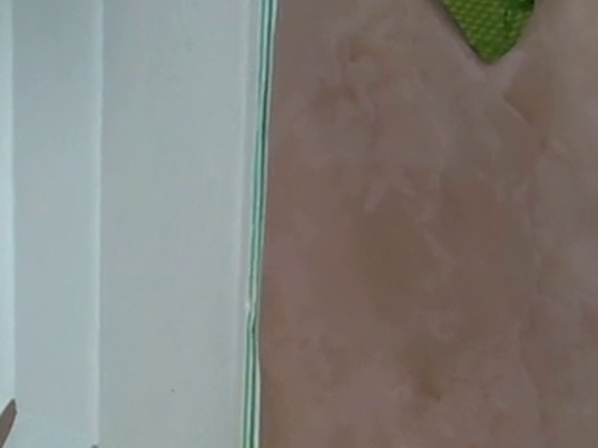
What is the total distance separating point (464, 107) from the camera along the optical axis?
355mm

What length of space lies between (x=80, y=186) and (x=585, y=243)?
24.3cm

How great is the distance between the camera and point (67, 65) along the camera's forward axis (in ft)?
0.690

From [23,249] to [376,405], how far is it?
0.533 ft

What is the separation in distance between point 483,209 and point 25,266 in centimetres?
20.8

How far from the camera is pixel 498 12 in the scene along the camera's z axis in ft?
1.194

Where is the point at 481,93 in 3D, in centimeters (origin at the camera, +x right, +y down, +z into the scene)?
(8.3, -5.9, 35.9)

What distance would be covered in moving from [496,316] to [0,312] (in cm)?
21.2

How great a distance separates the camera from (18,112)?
0.220 metres

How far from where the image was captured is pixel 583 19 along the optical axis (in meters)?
0.383

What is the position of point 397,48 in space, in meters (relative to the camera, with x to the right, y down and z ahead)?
(0.044, -0.079, 0.353)

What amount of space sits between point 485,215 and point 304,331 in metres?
0.100

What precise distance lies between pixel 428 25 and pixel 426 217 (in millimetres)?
92

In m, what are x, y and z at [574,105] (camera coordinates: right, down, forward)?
(0.130, -0.055, 0.371)

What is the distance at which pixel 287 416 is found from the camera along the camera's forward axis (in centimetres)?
30.2

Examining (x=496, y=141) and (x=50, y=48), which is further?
(x=496, y=141)

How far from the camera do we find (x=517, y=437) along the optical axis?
32.4cm

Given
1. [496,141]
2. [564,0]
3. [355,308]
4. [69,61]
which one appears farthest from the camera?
[564,0]

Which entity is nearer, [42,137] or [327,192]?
[42,137]

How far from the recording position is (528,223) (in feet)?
1.148

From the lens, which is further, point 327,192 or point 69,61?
point 327,192

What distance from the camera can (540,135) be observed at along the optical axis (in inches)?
14.25

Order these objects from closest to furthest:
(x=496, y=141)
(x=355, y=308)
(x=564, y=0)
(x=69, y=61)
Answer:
(x=69, y=61), (x=355, y=308), (x=496, y=141), (x=564, y=0)
